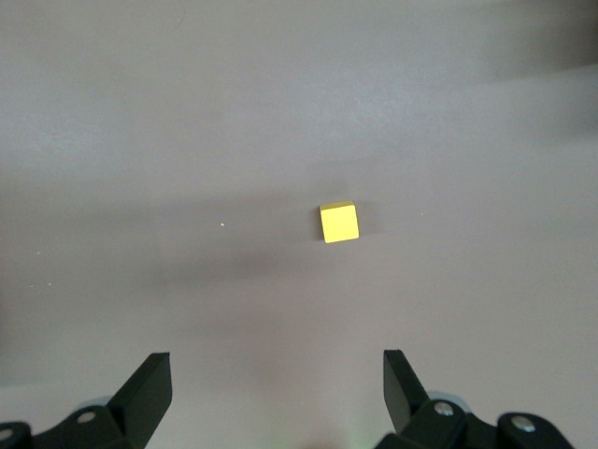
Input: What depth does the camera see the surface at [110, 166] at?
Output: Approx. 560 millimetres.
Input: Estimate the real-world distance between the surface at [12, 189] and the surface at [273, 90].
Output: Approx. 445 millimetres.
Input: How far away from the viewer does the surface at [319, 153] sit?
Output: Approx. 545 millimetres.
